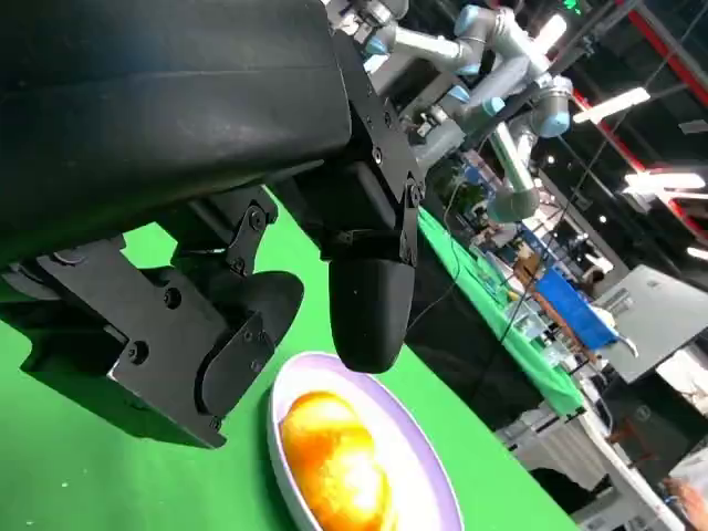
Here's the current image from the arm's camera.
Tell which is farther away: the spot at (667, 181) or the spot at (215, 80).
the spot at (667, 181)

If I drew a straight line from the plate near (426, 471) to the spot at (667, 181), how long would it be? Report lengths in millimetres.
5868 mm

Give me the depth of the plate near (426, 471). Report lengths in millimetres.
384 mm

